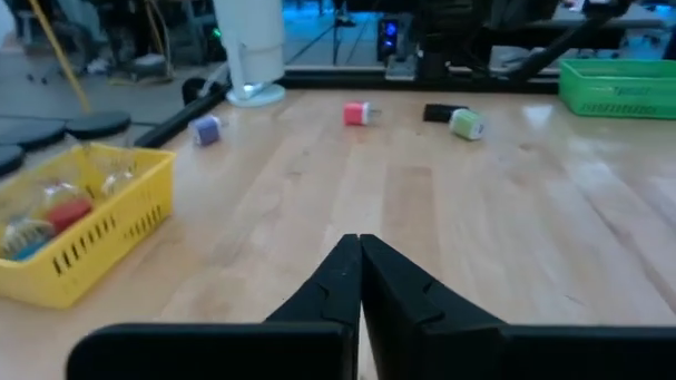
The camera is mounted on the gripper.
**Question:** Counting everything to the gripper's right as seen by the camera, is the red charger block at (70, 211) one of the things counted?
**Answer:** No.

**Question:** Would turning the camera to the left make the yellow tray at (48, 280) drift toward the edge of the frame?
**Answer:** No.

